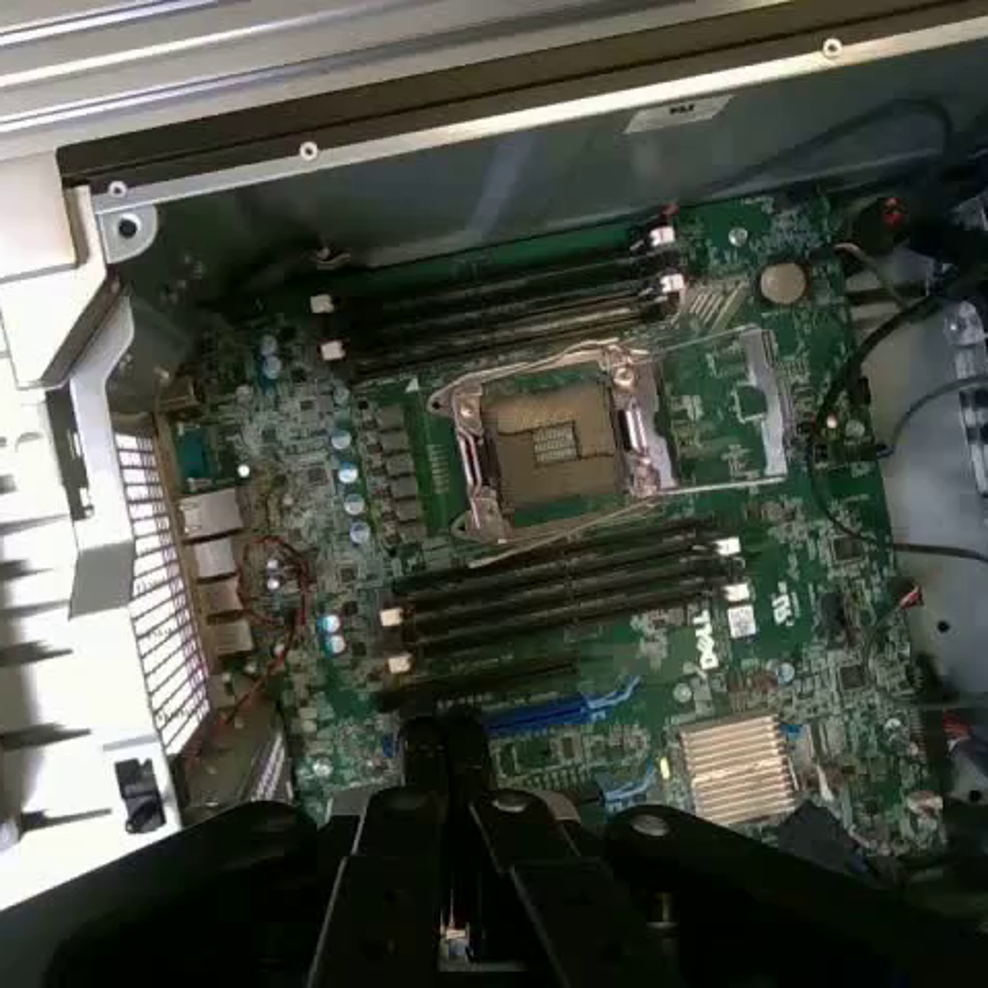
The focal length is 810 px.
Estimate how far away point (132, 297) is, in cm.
22.5
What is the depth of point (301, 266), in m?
0.333
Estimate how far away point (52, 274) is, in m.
0.209
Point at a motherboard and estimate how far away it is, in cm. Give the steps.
Location: (509, 464)
Edges: (490, 248), (593, 813)
Size in pixels = sqrt((593 - 490)**2 + (813 - 248)**2) = 574 px
Real size ~ 25.5 cm
Depth = focal length * real size / size in pixels = 810 * 25.5 / 574 = 36.0 cm
